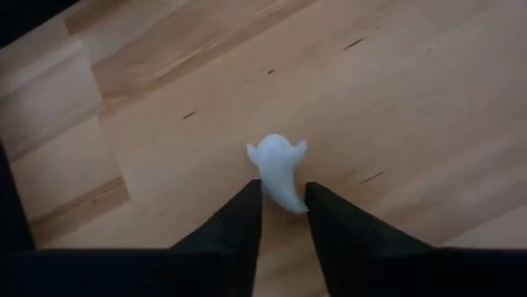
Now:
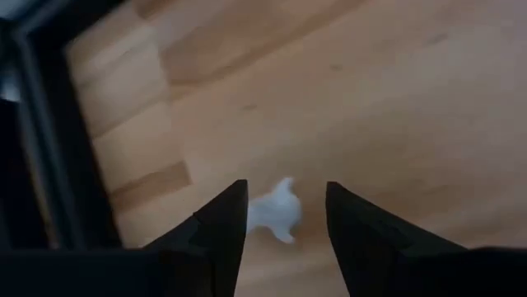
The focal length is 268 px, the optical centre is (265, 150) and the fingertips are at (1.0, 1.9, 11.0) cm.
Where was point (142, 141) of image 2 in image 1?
[71, 159]
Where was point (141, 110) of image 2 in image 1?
[70, 127]
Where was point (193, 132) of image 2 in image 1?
[131, 143]
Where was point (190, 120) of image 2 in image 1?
[127, 132]
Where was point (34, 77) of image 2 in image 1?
out of view
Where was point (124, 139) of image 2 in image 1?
[50, 158]
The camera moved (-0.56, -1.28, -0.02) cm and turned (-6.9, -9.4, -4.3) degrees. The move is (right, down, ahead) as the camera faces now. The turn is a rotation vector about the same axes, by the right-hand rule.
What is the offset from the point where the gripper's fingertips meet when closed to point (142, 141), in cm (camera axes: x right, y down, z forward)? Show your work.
Same point in image 1: (71, 159)
Lens distortion: small
Corrected for the turn = (71, 159) rotated by (6.9, 9.4, 4.3) degrees = (131, 116)
Disparity in y = 116 - 141 = -25 px
Pixels from centre = 116 - 150 = -34 px
Depth = (focal length · move down - pixels from centre · move ahead) / disparity = (268 · (-1.28) - (-34) · (-0.02)) / (-25) = (-343.04 - 0.68) / (-25) = -343.72 / (-25) = 13.7 cm
Right of the camera = (x - centre x) · depth / focal length = (142 - 265) · 13.7 / 268 = -6.3 cm
Down from the camera = (y - centre y) · depth / focal length = (141 - 150) · 13.7 / 268 = -0.5 cm
From the fingertips = (right, down, depth) - fingertips = (-6.3, -0.5, 13.7) - (1.0, 1.9, 11.0) = (-7.3, -2.4, 2.7) cm
Would the fingertips close on that exact spot? no
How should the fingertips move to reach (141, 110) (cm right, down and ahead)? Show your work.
Same point in image 1: (70, 127)
Lens distortion: small
Corrected for the turn = (70, 127) rotated by (6.9, 9.4, 4.3) degrees = (131, 86)
Disparity in y = 86 - 110 = -24 px
Pixels from centre = 86 - 150 = -64 px
Depth = (focal length · move down - pixels from centre · move ahead) / disparity = (268 · (-1.28) - (-64) · (-0.02)) / (-24) = (-343.04 - 1.28) / (-24) = -344.32 / (-24) = 14.3 cm
Right of the camera = (x - centre x) · depth / focal length = (141 - 265) · 14.3 / 268 = -6.6 cm
Down from the camera = (y - centre y) · depth / focal length = (110 - 150) · 14.3 / 268 = -2.1 cm
From the fingertips = (right, down, depth) - fingertips = (-6.6, -2.1, 14.3) - (1.0, 1.9, 11.0) = (-7.6, -4.0, 3.3) cm
Would the fingertips close on that exact spot? no
